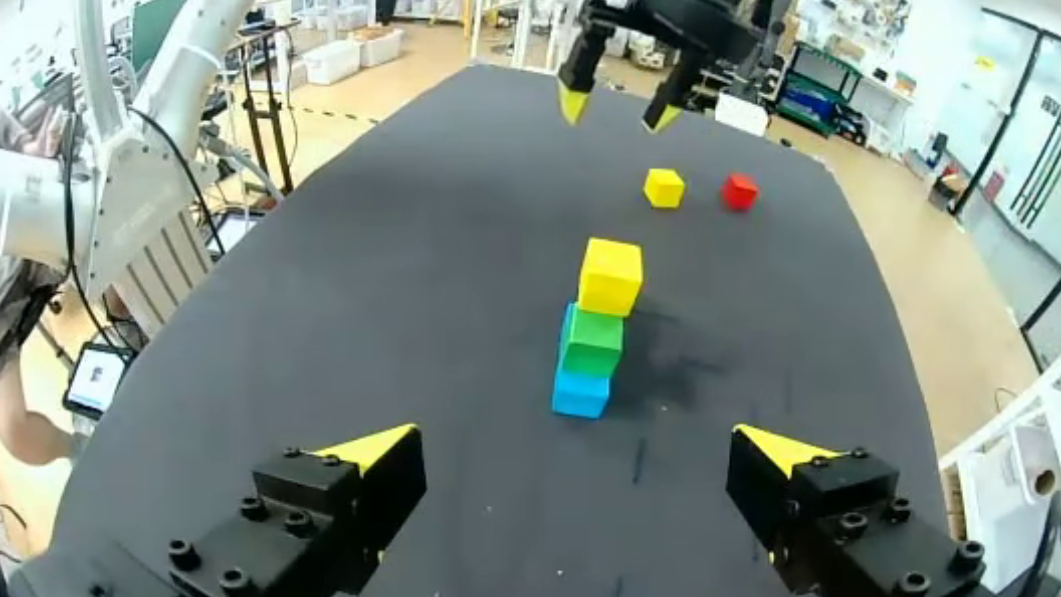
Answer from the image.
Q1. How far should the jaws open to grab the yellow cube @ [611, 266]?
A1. 32mm

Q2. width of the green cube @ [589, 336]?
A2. 32mm

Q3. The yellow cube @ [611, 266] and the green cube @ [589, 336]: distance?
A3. 40mm

